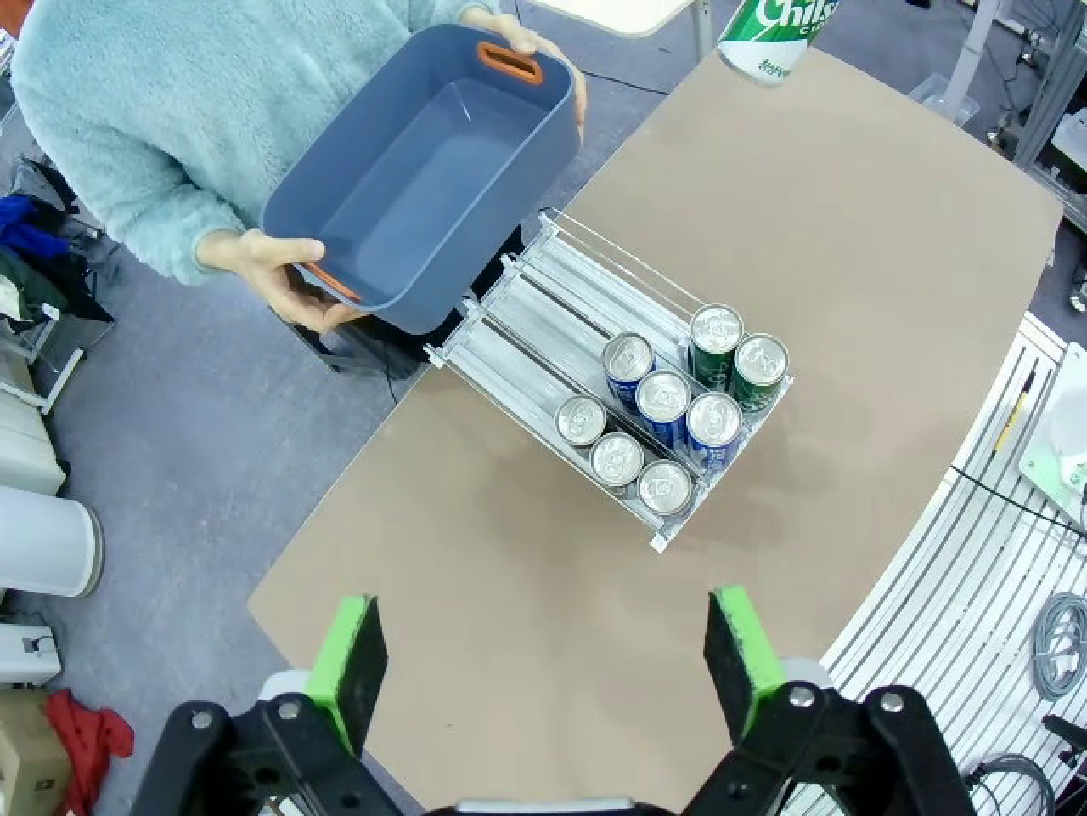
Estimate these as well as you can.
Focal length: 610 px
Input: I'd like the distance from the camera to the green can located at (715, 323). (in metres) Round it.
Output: Roughly 0.57 m
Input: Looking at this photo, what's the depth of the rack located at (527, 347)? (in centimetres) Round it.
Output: Roughly 76 cm
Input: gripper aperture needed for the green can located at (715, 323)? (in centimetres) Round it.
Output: Roughly 4 cm
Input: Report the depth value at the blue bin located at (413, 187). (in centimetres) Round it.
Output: Roughly 63 cm
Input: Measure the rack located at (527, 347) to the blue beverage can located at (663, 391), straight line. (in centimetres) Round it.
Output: Roughly 24 cm
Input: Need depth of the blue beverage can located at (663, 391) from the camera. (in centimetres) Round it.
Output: Roughly 56 cm
